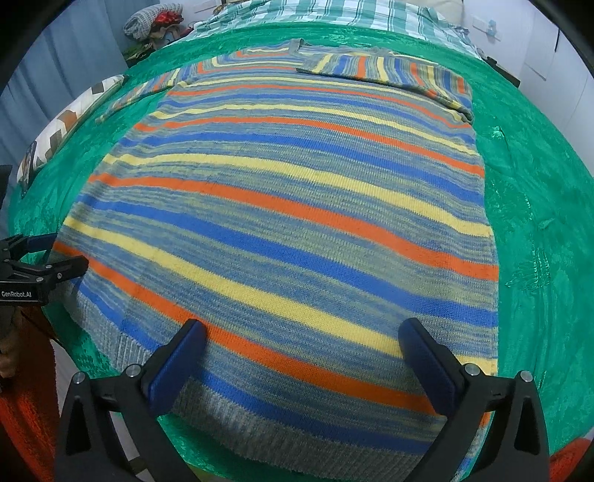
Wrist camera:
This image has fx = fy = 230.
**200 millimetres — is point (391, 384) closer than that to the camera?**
Yep

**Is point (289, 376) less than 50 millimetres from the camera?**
Nope

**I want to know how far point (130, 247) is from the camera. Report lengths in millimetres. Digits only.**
120

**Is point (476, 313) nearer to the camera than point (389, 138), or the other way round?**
point (476, 313)

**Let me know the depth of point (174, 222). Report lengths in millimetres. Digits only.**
124

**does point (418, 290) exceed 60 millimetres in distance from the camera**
Yep

